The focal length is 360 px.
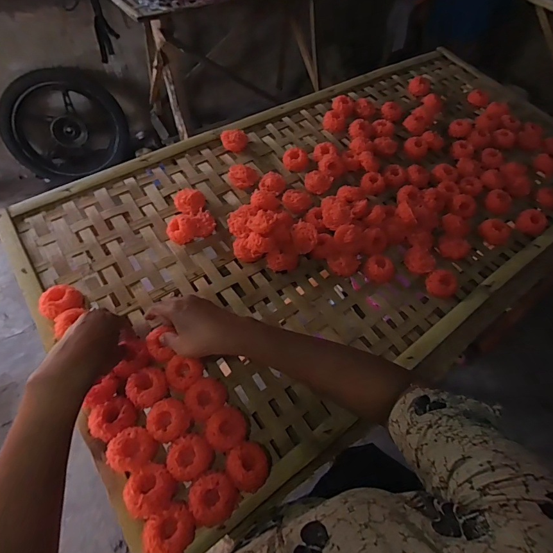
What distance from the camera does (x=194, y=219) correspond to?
0.62 metres

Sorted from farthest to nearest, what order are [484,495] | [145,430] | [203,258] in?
[203,258]
[145,430]
[484,495]

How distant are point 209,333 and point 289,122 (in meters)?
0.58

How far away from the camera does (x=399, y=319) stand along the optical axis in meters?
0.58

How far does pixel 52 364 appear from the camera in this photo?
37.8cm

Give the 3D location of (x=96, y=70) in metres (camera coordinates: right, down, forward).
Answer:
(-0.876, -1.015, 1.764)

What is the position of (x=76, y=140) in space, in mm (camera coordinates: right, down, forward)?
(-1035, -714, 1898)

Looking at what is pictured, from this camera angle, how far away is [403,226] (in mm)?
640

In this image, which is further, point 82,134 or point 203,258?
point 82,134

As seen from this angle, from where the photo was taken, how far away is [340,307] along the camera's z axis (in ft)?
1.89

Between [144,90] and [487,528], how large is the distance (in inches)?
92.11

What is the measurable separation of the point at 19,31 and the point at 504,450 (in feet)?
7.16

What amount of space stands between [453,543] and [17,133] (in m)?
2.24

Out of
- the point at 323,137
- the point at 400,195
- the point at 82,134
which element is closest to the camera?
the point at 400,195

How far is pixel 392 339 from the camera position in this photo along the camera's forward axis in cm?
55.6

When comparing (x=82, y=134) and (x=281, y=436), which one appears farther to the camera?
(x=82, y=134)

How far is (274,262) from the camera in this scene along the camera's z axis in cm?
59.6

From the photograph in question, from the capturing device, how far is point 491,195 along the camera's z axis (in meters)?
0.70

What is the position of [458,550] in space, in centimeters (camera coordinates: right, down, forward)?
(12.5, 18.6, 25.0)

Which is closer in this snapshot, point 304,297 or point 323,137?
point 304,297

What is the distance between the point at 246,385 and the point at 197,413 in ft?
0.24

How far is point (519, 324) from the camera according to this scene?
4.536 ft

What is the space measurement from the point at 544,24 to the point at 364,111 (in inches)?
60.97
